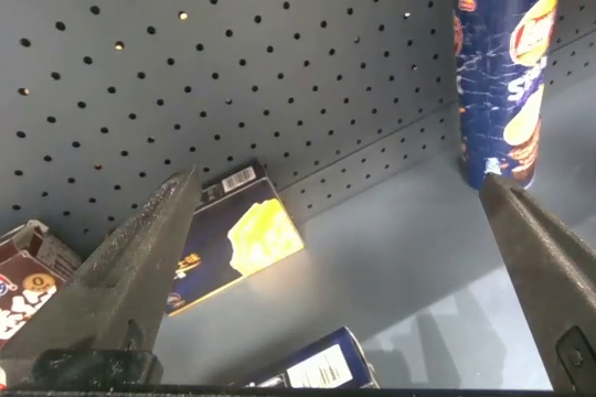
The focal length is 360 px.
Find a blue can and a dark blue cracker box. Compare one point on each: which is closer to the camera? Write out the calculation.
Blue can: pixel (501, 27), depth ≈ 24.6 cm
Dark blue cracker box: pixel (243, 235), depth ≈ 35.6 cm
Depths: 24.6 < 35.6
Closer to the camera: blue can
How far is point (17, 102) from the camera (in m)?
0.255
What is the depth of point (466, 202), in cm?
37.0
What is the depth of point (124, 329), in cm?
7.4
